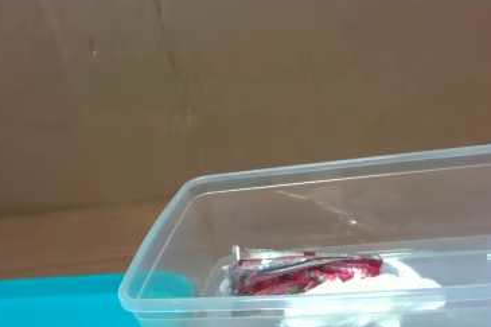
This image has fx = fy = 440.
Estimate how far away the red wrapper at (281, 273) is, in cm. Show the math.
Physical size ≈ 10.9 cm
Edge pixels: (230, 271), (362, 277)
Apparent size = √((362 - 230)² + (277 - 271)²) = 132 px
Depth = focal length × physical size / apparent size = 440 × 10.9 / 132 = 36.3 cm
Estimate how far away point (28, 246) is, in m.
0.60
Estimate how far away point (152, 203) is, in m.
0.66
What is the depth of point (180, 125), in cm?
61.0
